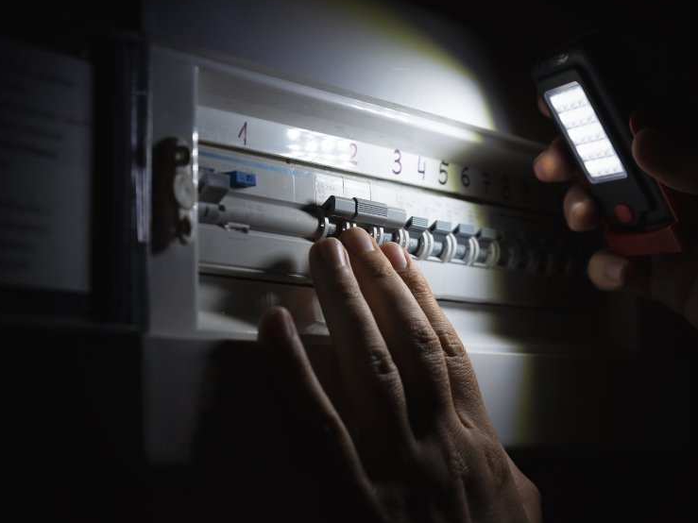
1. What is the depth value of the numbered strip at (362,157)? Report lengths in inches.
12.3
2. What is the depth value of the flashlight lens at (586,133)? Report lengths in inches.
13.2
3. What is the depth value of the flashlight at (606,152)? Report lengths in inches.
13.2
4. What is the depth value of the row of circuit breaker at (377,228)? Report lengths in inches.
12.1
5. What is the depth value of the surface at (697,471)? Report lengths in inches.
16.8
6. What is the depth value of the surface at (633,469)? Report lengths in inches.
16.7
